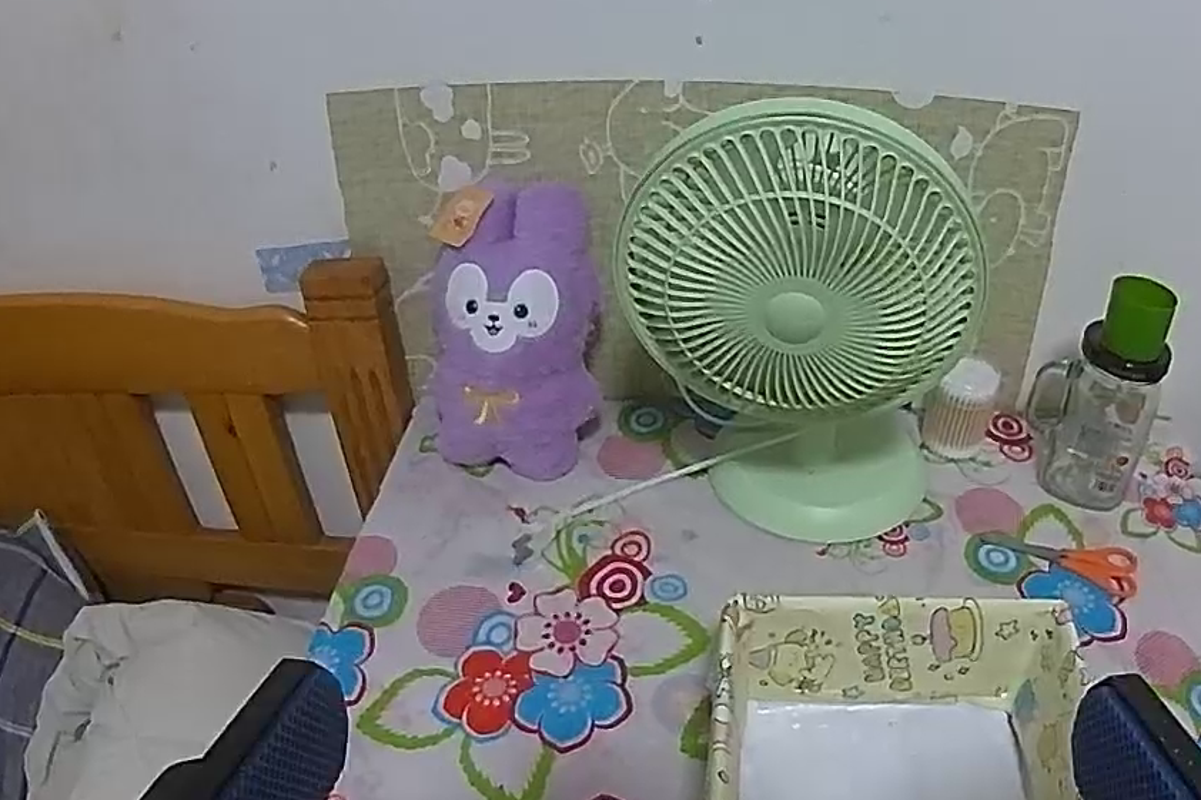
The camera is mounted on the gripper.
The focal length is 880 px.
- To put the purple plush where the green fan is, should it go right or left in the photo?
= right
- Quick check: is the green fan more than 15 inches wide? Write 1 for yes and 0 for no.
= 0
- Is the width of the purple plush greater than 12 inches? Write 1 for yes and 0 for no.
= 0
